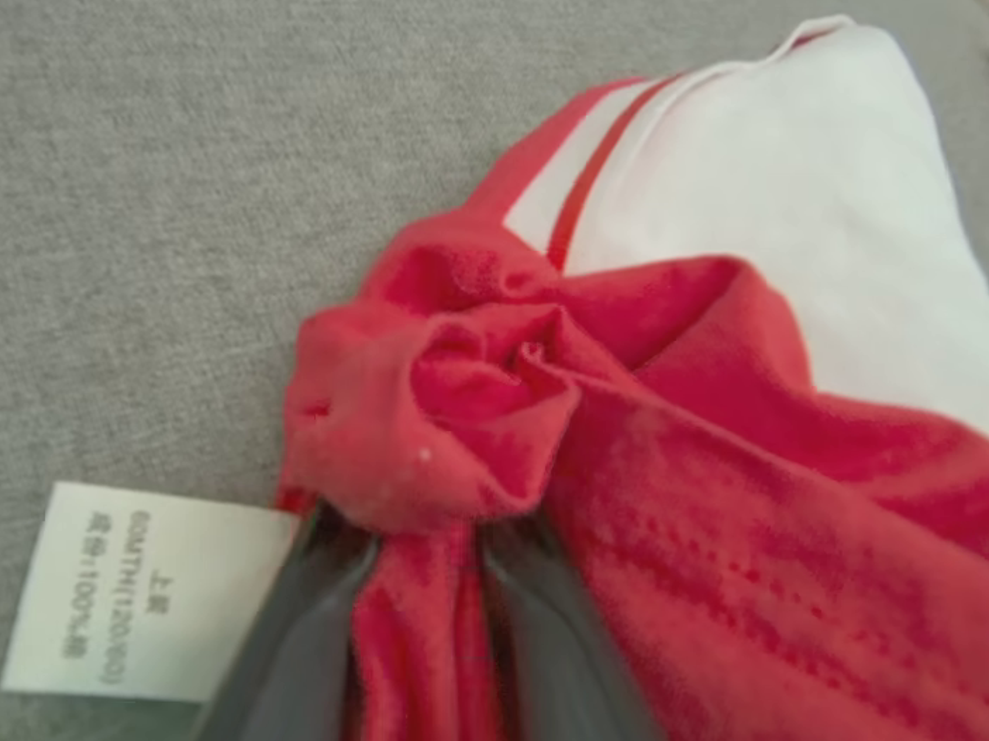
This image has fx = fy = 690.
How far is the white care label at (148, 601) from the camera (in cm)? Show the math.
Physical span ~ 2.6 cm
Endpoints: (136, 698), (163, 494)
Apparent span = sqrt((163 - 136)**2 + (698 - 494)**2) = 206 px
Distance from the camera = focal length * physical span / apparent span = 690 * 2.6 / 206 = 8.7 cm
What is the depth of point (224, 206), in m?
0.117
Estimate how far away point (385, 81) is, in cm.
14.5
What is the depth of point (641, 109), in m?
0.122
